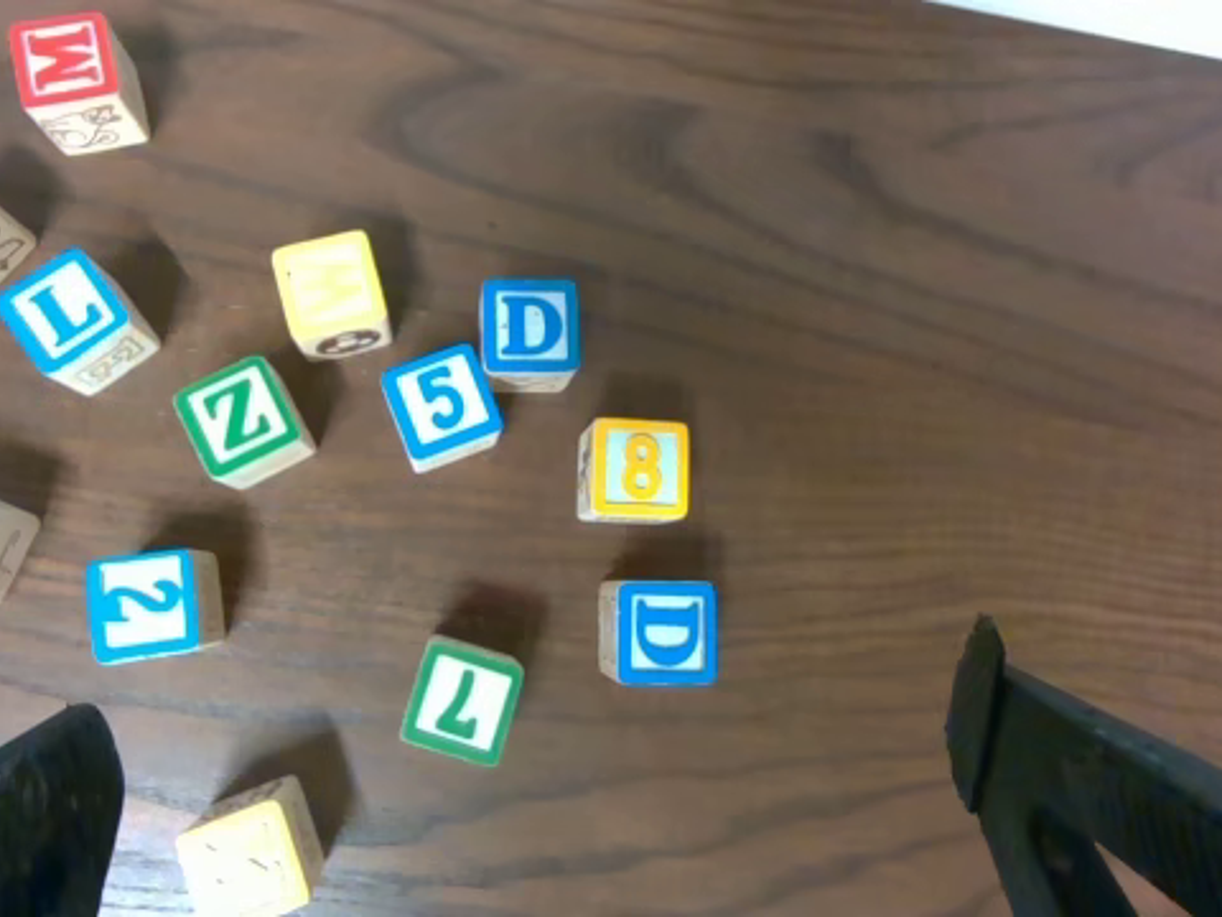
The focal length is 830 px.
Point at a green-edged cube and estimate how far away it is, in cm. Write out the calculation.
Pixel: (469, 678)
Endpoints: (448, 753), (479, 648)
Span in pixels = sqrt((479 - 448)^2 + (753 - 648)^2) = 109 px
Actual span: about 3.1 cm
Depth = focal length * actual span / span in pixels = 830 * 3.1 / 109 = 23.6 cm
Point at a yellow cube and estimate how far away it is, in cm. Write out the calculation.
Pixel: (329, 284)
Endpoints: (318, 240), (346, 354)
Span in pixels = sqrt((346 - 318)^2 + (354 - 240)^2) = 117 px
Actual span: about 3.7 cm
Depth = focal length * actual span / span in pixels = 830 * 3.7 / 117 = 26.2 cm
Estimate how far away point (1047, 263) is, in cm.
32.0
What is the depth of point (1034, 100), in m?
0.330
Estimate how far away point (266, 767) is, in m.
0.264
